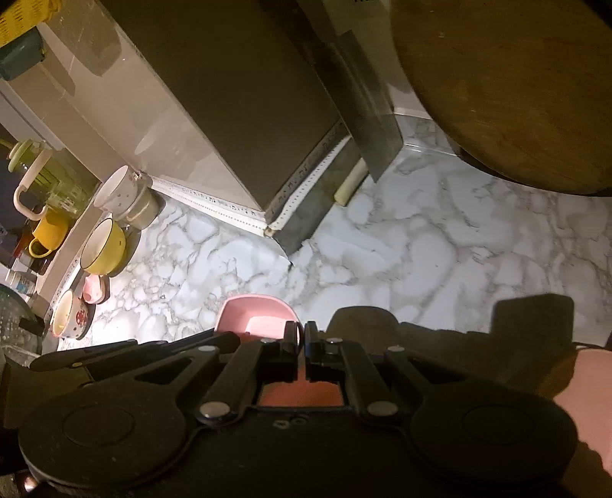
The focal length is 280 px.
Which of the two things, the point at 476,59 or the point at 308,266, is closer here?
the point at 476,59

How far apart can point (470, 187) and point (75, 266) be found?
0.821m

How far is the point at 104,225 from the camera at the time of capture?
0.543 meters

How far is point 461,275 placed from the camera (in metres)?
0.273

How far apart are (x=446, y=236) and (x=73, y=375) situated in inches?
14.50

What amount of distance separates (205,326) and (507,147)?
1.475 ft

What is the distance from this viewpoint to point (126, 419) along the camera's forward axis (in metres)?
0.046

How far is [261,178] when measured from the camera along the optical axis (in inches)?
11.90

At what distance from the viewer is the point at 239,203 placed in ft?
1.121

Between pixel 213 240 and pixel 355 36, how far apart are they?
1.227ft

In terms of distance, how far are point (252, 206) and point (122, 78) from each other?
0.213 meters

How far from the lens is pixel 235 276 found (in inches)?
15.57

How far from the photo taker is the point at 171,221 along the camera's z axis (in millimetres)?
543

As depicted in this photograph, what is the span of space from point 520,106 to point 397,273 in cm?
23.6

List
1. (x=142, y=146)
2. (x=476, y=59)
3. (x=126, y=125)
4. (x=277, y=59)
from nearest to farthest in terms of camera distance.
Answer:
(x=476, y=59) < (x=277, y=59) < (x=126, y=125) < (x=142, y=146)

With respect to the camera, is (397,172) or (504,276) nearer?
(504,276)

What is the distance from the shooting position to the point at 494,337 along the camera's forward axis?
227mm

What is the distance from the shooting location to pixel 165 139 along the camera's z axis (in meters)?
0.288

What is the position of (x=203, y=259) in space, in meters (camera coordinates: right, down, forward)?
(-0.156, -0.001, 0.441)

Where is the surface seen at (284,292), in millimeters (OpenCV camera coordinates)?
(-20, 40, 351)

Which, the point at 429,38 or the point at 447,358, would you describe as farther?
the point at 447,358

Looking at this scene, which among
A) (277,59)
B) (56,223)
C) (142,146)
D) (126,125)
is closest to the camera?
(277,59)

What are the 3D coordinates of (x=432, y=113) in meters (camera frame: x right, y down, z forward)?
(0.145, -0.161, 0.259)
